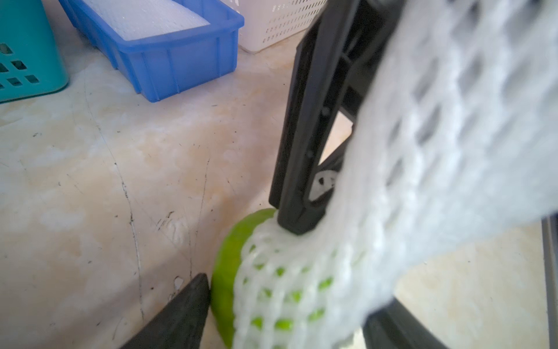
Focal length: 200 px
depth check: the surface at column 61, row 310 vs the surface at column 449, row 311, which is farther Answer: the surface at column 449, row 311
How far does the camera sit from the surface at column 127, row 145? No need to be exact. Answer: roughly 176 mm
How far would I have to move to get from the surface at column 127, row 145 to the surface at column 227, row 288 in a straight line? No need to be exact. Answer: roughly 162 mm
How far is the surface at column 175, row 62 from me, looking through this camera? No need to be exact. Answer: roughly 196 mm
Of the two, the surface at column 227, row 288 and the surface at column 491, row 278, which is closest to the camera? Answer: the surface at column 227, row 288
In this picture, how far from the camera is the surface at column 113, row 102? No need to be exact. Answer: roughly 198 mm
